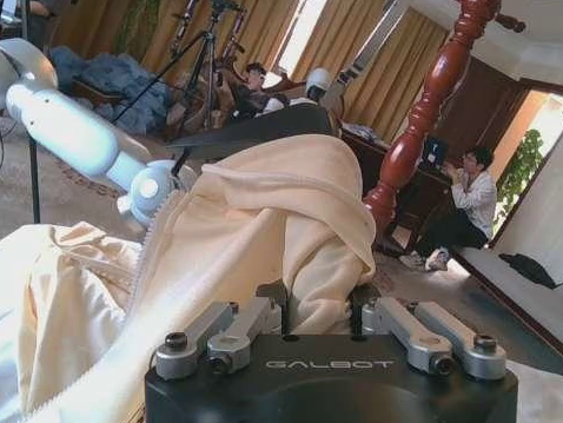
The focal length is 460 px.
From the viewpoint of this photo, the point at column 498, row 232 is four hundred sixty-six centimetres away.
Between the point at column 556, row 212 and the point at column 398, row 172, the one that lies farther from the camera is the point at column 556, row 212.
The distance between the lens and the point at column 172, row 27 is four hundred thirty-nine centimetres.
The image puts the point at column 512, row 262 at a depth of four hundred five centimetres.
Of the point at column 481, row 131 and the point at column 482, row 227, the shallower in depth is the point at column 482, row 227.
From the point at column 556, row 212 to the point at column 482, row 227 it is eighty centimetres.
Measured point to point, the point at column 172, row 27 and the point at column 481, row 131 are three hundred forty-nine centimetres apart.
The vector from the point at column 498, row 232 to the point at column 512, row 262 has a length of sixty-seven centimetres.
